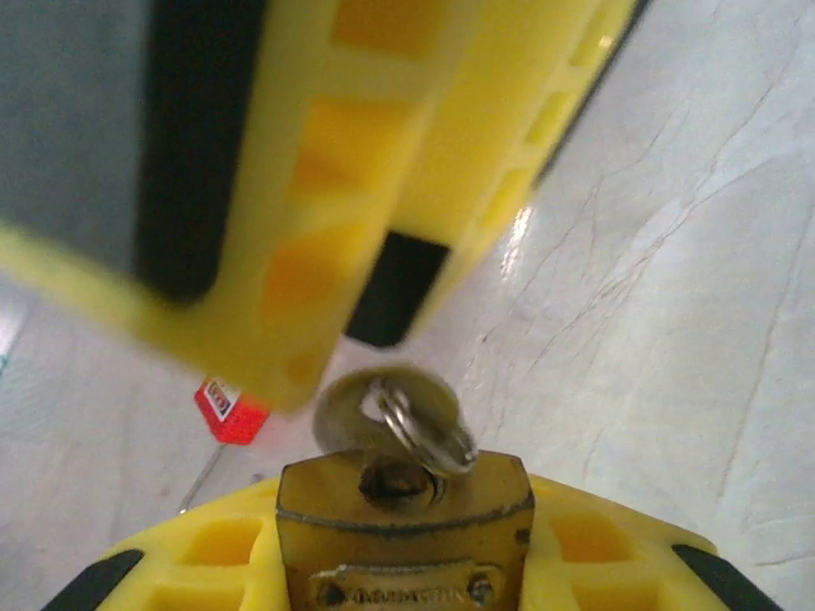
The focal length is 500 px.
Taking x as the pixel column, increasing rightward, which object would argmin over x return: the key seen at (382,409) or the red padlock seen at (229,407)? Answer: the red padlock
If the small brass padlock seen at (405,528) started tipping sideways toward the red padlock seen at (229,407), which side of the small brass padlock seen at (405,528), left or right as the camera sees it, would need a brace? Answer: left
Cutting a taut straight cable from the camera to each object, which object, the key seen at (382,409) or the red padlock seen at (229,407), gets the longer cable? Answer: the red padlock
